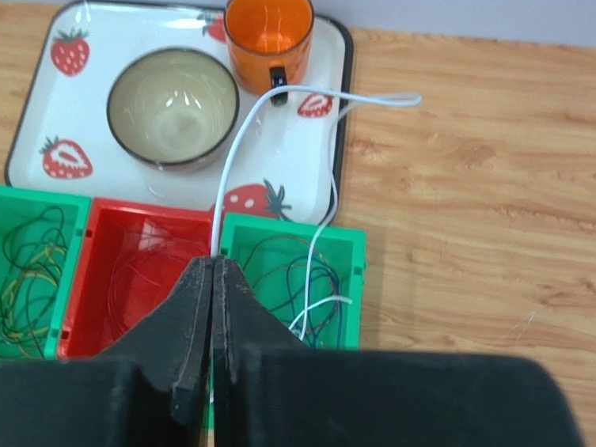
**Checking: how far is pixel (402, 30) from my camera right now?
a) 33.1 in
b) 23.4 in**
b

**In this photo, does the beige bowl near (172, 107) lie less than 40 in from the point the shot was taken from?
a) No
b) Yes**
b

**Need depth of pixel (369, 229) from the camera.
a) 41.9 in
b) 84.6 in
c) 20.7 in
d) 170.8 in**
c

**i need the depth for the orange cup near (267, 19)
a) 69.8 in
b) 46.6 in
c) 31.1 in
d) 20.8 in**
d

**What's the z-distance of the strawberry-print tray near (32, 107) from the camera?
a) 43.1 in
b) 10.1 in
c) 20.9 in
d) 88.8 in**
c

